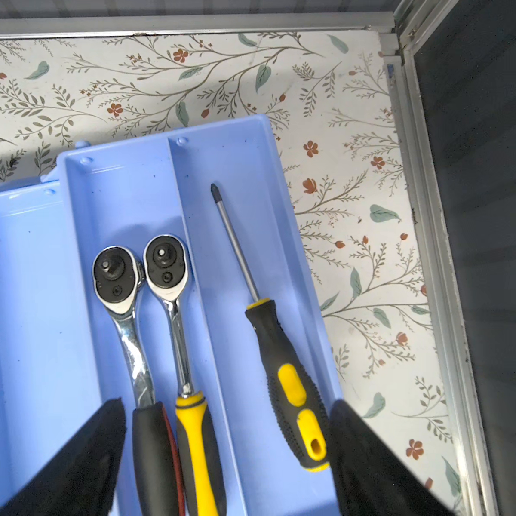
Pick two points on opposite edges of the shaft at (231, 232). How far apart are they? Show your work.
Physical size ≈ 7.2 cm
Edges: (212, 183), (257, 300)
Size in pixels = √((257 - 212)² + (300 - 183)²) = 125 px
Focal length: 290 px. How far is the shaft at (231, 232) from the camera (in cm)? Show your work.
Depth = focal length · physical size / size in pixels = 290 · 7.2 / 125 = 16.7 cm
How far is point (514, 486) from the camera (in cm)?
29.2
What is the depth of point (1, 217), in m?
0.206
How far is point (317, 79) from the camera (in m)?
0.325
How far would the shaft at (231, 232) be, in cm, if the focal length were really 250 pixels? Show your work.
Depth = focal length · physical size / size in pixels = 250 · 7.2 / 125 = 14.4 cm
